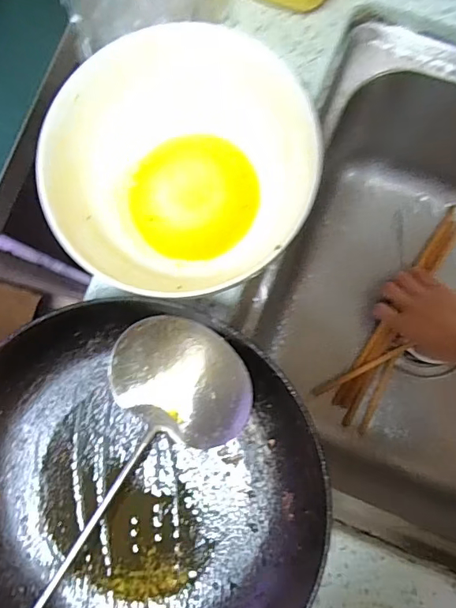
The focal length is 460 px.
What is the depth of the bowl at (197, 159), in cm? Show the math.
Edge pixels: (36, 156), (323, 156)
Real size ≈ 20.3 cm
Apparent size = 323 − 36 = 287 px
Distance from the camera = focal length × real size / apparent size = 460 × 20.3 / 287 = 32.5 cm
